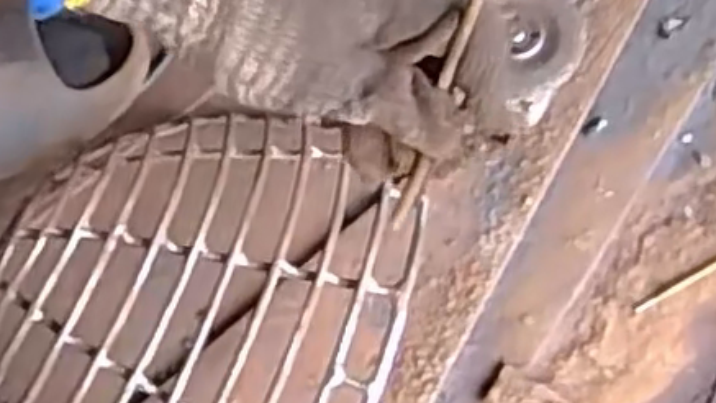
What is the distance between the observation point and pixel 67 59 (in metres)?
0.576

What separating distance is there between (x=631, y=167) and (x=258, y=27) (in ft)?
1.068

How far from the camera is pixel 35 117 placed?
0.566 meters

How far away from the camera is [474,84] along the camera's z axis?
38.8cm

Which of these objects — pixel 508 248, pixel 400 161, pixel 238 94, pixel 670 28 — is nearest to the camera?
pixel 238 94

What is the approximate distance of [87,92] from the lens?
0.569 m

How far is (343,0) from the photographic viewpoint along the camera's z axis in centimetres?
36.6

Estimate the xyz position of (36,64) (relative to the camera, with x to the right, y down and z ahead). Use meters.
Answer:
(-0.177, -0.075, 0.565)

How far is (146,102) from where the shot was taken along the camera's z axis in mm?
614

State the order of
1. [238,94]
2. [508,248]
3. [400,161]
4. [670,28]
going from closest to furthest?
[238,94] < [400,161] < [508,248] < [670,28]

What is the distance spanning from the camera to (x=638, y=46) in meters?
0.642

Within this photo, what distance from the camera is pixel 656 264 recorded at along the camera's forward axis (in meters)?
0.599

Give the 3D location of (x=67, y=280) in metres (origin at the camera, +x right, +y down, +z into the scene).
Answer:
(-0.139, 0.038, 0.490)

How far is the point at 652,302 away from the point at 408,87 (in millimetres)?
277

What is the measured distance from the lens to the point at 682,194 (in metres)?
0.616

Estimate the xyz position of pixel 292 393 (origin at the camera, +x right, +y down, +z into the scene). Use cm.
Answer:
(-3.6, 10.5, 55.6)

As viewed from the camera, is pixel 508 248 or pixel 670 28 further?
pixel 670 28

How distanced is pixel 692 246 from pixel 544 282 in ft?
0.310

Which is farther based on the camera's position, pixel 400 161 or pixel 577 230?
pixel 577 230

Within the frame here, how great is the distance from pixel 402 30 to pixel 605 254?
0.906ft

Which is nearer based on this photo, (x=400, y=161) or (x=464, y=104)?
(x=464, y=104)

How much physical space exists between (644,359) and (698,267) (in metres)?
0.065

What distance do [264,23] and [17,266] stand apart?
22.3 cm
